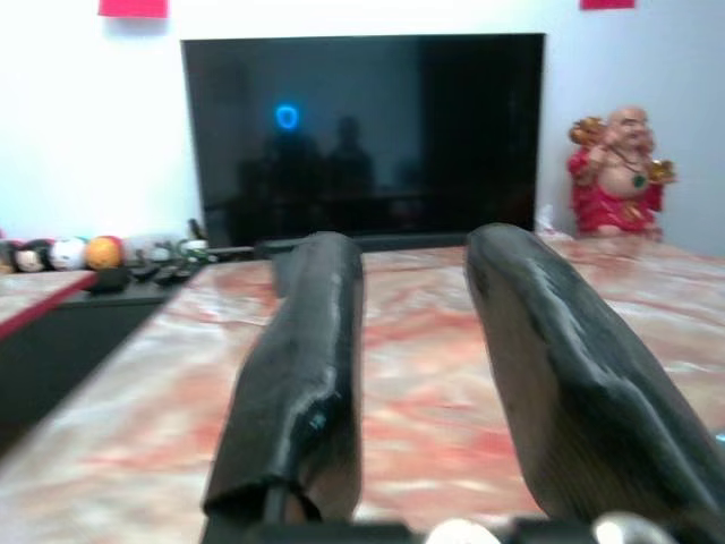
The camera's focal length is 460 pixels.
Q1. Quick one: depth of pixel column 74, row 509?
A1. 27.5 centimetres

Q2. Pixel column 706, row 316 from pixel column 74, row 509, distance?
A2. 61.8 centimetres

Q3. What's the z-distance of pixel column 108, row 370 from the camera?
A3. 45.7 centimetres

